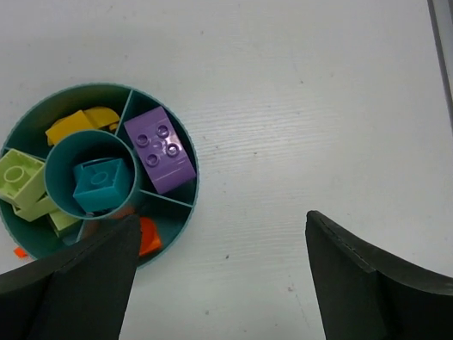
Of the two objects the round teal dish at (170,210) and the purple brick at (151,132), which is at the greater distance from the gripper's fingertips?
round teal dish
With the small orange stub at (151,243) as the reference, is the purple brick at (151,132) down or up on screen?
up
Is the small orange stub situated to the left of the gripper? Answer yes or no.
Yes
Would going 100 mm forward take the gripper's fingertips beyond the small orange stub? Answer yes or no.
Yes
